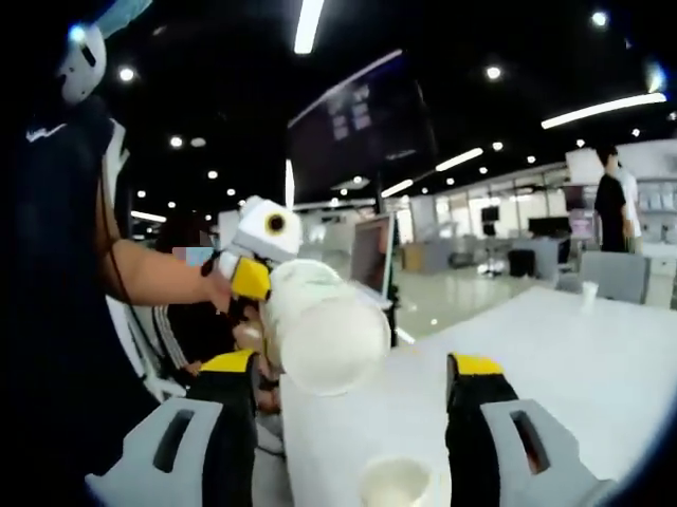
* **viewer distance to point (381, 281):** 2.0 ft
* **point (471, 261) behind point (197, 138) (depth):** 8.0 ft
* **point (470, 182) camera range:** 15.8 ft
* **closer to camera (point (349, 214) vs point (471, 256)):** Point (471, 256)
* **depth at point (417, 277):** 16.2 ft
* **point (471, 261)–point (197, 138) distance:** 19.0 ft
